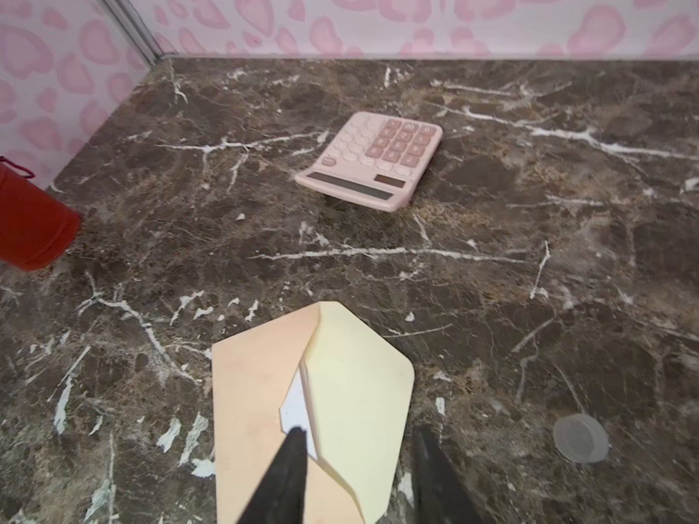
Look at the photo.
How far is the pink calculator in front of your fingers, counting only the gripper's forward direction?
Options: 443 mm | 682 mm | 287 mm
287 mm
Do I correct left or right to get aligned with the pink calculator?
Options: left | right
right
